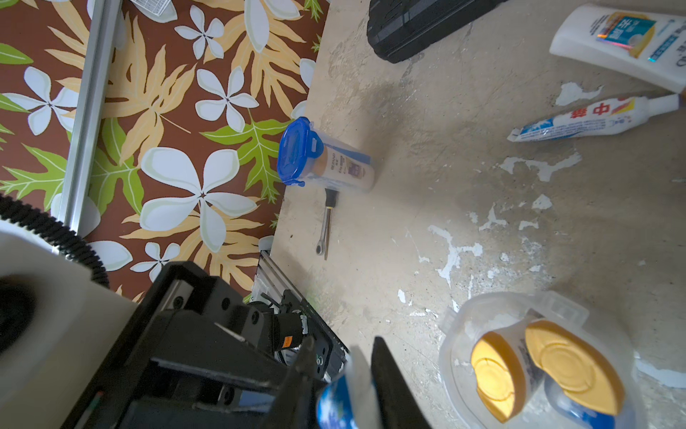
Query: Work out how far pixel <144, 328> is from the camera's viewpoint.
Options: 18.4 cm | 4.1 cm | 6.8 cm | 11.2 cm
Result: 11.2 cm
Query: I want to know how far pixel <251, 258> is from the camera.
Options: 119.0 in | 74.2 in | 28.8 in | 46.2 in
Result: 28.8 in
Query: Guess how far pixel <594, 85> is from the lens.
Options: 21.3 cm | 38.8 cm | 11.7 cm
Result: 21.3 cm
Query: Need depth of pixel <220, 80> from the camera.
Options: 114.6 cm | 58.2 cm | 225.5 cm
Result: 58.2 cm
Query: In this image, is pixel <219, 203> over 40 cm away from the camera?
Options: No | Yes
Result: Yes
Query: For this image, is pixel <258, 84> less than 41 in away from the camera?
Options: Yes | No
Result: Yes
